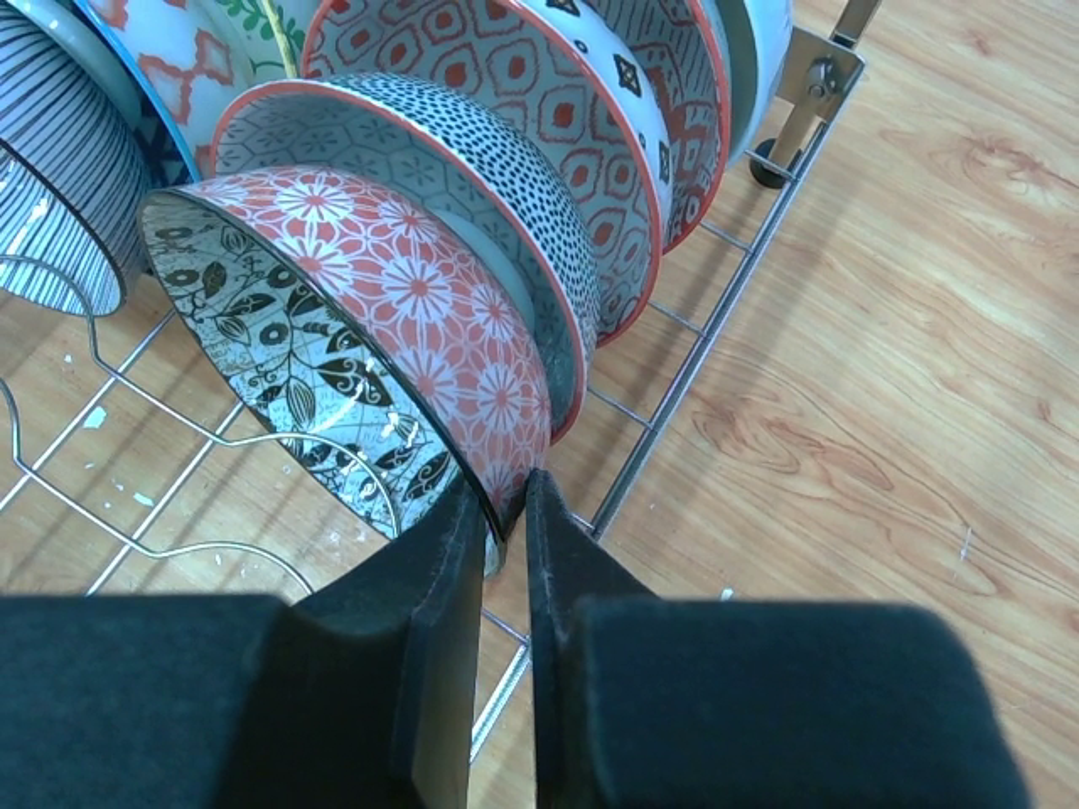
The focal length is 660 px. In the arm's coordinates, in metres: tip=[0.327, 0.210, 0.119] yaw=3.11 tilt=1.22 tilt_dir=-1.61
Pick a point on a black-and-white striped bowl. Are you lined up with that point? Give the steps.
Black-and-white striped bowl: at (73, 164)
Going straight down, the gripper lands at: (506, 486)
Offset right in the picture ≈ -0.112 m
Offset up in the picture ≈ 0.080 m
Picture right, in the arm's axes = (cos(yaw), sin(yaw)) = (cos(3.11), sin(3.11)) = (-1.000, 0.032)
Picture up, in the arm's axes = (-sin(yaw), cos(yaw)) = (-0.032, -1.000)
Move = offset right × picture right + offset up × picture up = -0.112 × (-1.000, 0.032) + 0.080 × (-0.032, -1.000) = (0.109, -0.084) m
Target = tip + move = (0.327, 0.210) + (0.109, -0.084) = (0.436, 0.126) m
Length of the move = √(0.109² + (-0.084)²) = 0.138 m
Lined up (within 0.02 m)? 0.138 ≥ 0.02, so no
